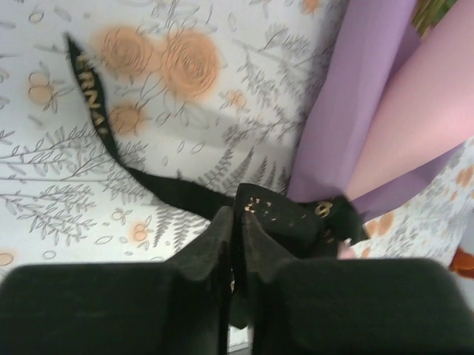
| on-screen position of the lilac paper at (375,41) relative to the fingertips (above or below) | above |
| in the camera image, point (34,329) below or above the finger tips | below |
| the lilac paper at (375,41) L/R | right |
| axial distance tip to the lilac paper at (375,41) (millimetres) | 135 |
